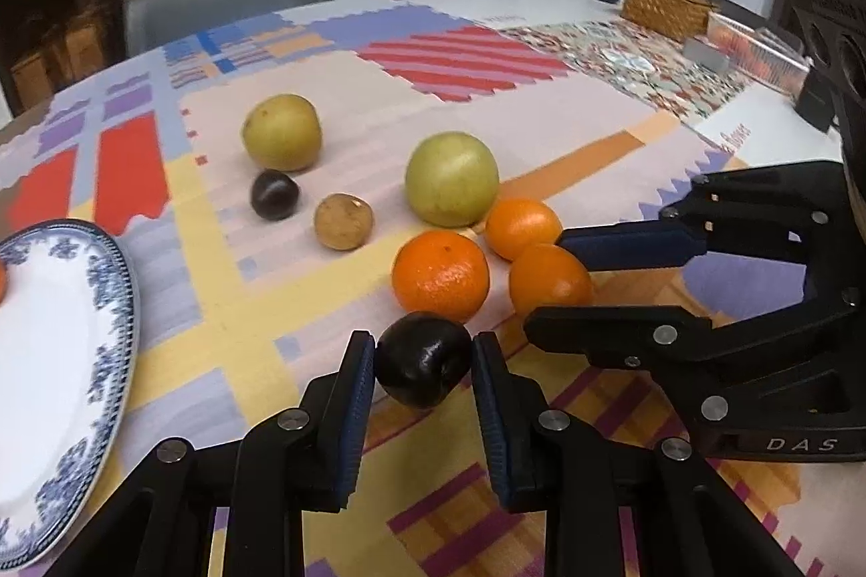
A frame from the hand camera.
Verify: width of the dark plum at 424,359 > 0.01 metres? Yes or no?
yes

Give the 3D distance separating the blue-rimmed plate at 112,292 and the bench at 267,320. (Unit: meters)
about 0.085 metres

